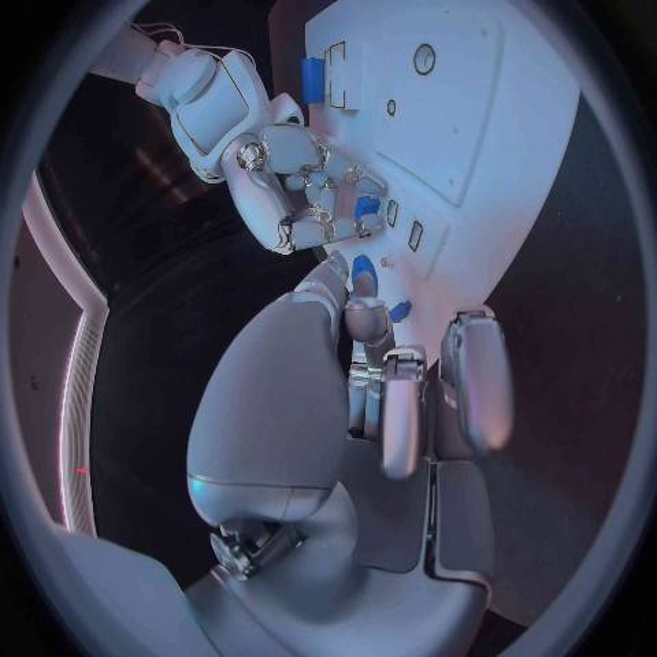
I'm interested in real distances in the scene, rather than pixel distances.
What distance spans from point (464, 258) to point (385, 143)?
0.393 feet

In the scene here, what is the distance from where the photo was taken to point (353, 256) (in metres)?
0.303

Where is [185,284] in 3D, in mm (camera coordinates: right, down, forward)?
(-835, -203, 840)

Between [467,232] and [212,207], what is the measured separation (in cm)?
161.6

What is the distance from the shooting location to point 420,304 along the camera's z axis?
0.187 meters

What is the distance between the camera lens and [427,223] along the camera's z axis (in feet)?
0.457

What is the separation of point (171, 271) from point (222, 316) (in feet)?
2.006

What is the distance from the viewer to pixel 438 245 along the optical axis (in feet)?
0.452

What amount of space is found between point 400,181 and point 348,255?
0.554ft

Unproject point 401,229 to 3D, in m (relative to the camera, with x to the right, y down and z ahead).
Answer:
(0.073, -0.082, 0.172)

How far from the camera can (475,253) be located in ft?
0.363

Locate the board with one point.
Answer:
(479,123)

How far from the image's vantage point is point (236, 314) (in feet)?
2.461

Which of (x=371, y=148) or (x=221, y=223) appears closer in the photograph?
(x=371, y=148)

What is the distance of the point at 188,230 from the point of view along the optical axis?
1.072 meters

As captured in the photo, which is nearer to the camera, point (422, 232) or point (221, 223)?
point (422, 232)

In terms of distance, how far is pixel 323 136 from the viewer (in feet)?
0.830

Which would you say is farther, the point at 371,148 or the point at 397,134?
the point at 371,148
